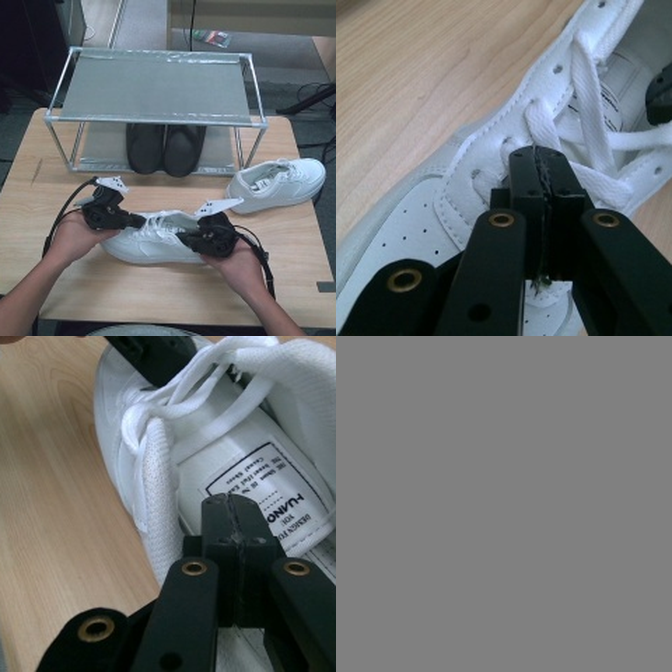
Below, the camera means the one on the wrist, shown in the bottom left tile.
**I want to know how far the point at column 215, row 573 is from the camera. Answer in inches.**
2.7

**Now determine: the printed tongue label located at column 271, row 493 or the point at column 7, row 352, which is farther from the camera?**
point at column 7, row 352

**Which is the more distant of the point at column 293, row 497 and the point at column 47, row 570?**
point at column 47, row 570

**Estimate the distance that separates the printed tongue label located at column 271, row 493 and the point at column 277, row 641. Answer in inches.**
2.4

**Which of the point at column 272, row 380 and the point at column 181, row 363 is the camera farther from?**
point at column 181, row 363

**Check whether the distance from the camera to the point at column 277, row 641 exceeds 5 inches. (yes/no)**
no

